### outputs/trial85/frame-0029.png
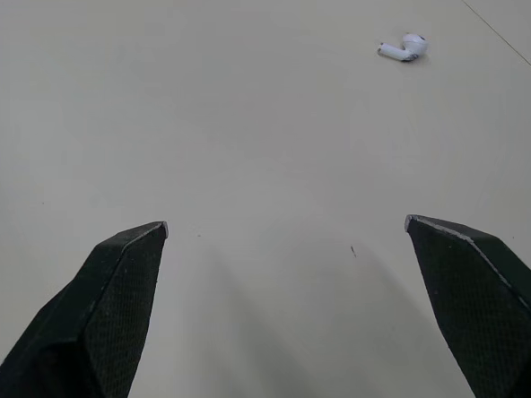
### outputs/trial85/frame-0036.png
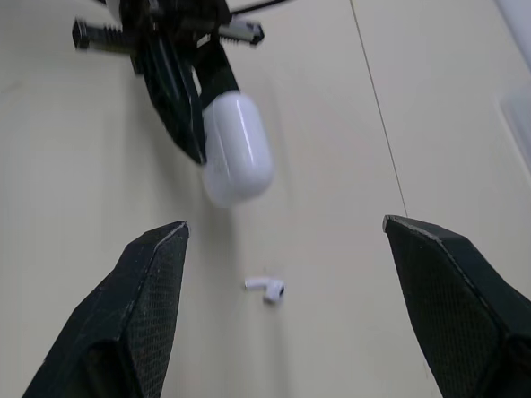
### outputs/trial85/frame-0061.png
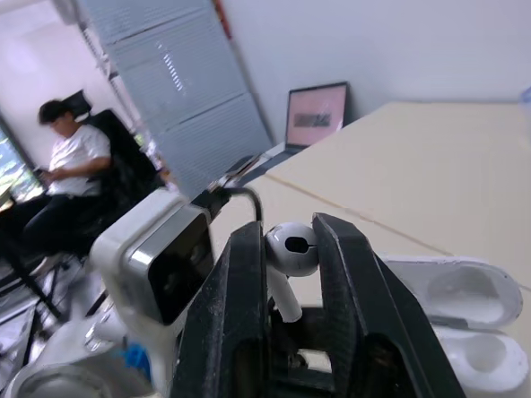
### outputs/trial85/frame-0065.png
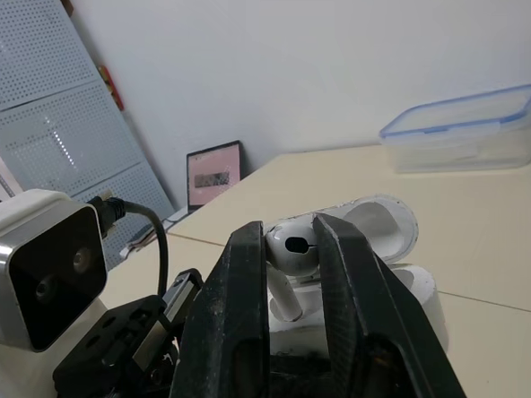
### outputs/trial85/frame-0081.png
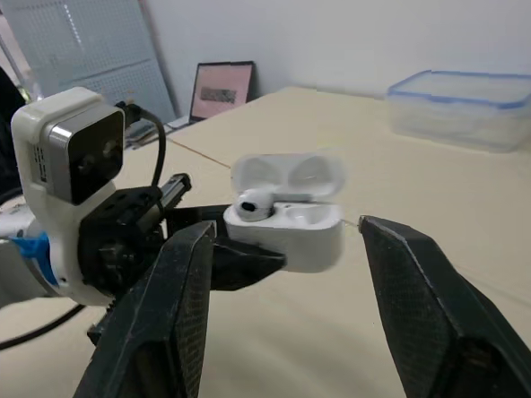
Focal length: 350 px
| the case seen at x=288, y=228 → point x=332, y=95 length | 73.3 cm |
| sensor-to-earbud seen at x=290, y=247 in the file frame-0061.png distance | 9.9 cm |
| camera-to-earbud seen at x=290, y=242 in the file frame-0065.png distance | 9.6 cm |
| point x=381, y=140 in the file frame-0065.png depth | 56.3 cm |
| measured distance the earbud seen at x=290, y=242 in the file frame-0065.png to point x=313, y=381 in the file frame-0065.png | 4.3 cm |
